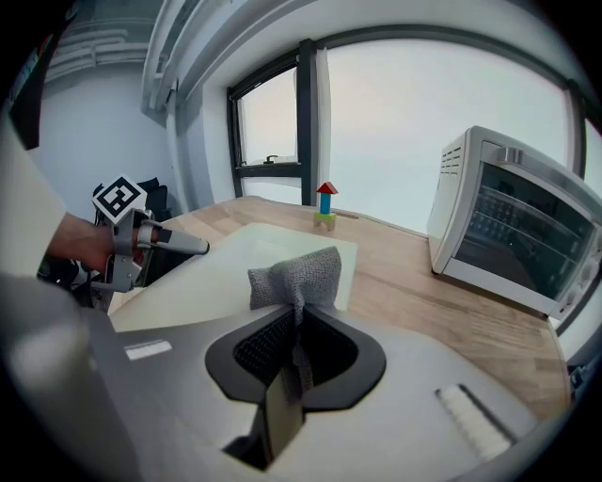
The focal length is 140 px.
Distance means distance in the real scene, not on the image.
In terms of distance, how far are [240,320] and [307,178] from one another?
0.888m

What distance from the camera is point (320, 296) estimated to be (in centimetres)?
10.7

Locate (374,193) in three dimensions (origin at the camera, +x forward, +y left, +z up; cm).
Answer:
(73.5, -41.0, 24.0)

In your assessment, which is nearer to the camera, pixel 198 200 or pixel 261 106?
pixel 261 106

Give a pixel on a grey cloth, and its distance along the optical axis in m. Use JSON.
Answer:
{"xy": [297, 274], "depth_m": 0.103}

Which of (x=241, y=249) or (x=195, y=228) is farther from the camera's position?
(x=195, y=228)

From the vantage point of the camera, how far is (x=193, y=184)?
4.831 feet

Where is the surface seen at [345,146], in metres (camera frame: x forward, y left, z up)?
(0.729, -0.253, 0.521)

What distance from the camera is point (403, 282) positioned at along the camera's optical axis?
0.710 ft

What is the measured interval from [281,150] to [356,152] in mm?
589

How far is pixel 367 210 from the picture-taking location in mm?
801

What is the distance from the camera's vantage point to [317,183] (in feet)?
2.989

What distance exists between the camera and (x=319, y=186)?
937 mm

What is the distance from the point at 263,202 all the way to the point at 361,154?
0.599 m

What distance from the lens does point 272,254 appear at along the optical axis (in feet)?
0.685

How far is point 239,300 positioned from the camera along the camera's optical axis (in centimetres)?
13.6

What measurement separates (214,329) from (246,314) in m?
0.022

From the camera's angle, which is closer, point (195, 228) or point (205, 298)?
point (205, 298)
